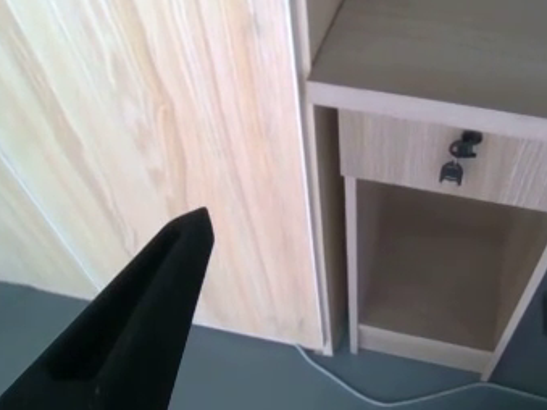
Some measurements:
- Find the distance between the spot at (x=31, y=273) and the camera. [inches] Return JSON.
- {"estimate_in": 43.7}
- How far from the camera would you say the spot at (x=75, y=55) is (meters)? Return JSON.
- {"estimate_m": 0.629}
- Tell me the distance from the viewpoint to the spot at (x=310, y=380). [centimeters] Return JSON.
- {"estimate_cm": 105.4}
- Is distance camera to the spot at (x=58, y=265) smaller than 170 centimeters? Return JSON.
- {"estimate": true}
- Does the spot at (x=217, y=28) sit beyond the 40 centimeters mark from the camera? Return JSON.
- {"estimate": true}
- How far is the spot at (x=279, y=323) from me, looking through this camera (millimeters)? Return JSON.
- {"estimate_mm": 967}
